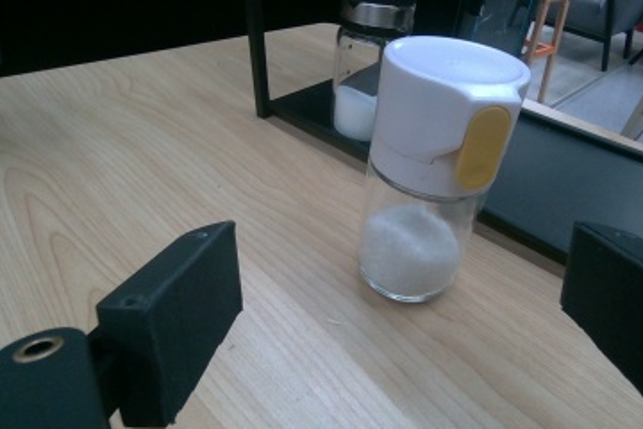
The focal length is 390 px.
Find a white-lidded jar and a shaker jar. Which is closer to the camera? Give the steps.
White-lidded jar: pixel (454, 84), depth ~ 13.2 cm
Shaker jar: pixel (375, 22), depth ~ 26.8 cm
Compare the depths: 13.2 < 26.8
Closer to the camera: white-lidded jar
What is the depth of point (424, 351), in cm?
19.8
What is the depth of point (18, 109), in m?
0.337
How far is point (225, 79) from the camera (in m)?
0.426
